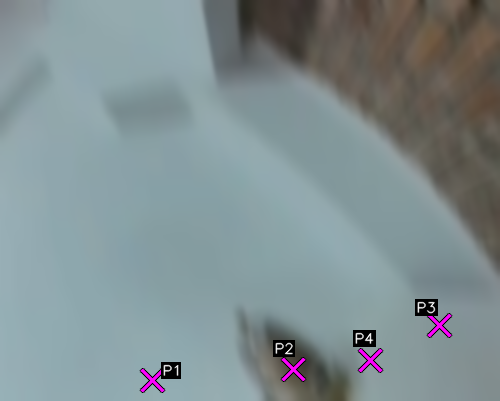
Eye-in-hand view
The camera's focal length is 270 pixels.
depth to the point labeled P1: 58.8 centimeters
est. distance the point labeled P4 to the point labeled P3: 14.2 centimeters
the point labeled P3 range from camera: 38.2 centimeters
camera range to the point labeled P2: 39.0 centimeters
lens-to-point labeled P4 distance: 44.2 centimeters
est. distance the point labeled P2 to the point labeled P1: 44.6 centimeters
